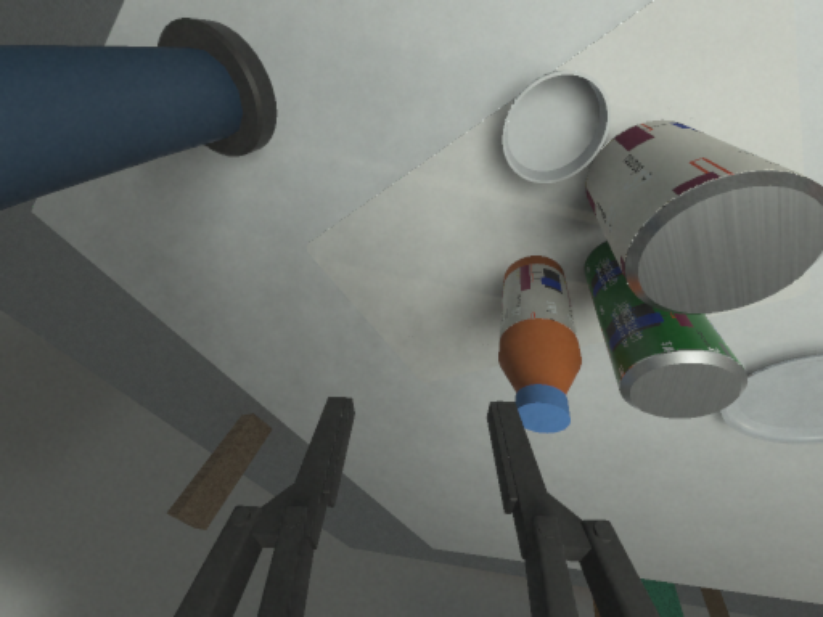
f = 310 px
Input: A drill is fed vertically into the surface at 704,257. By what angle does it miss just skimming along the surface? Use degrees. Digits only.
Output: 90
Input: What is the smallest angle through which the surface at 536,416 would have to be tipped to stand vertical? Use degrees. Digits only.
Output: 90
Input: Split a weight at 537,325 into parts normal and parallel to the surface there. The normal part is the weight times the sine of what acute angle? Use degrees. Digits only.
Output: 1
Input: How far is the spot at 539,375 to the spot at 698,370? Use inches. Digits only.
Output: 2.9
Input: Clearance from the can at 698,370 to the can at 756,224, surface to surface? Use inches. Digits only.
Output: 0.5
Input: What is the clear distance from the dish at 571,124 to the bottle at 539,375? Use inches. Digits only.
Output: 2.7
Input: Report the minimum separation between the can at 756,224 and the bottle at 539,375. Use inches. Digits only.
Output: 2.0
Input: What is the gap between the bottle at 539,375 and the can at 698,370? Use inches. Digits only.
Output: 0.6
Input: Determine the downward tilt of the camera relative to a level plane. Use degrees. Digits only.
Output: 48
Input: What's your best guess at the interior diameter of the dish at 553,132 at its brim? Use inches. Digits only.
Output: 2.3
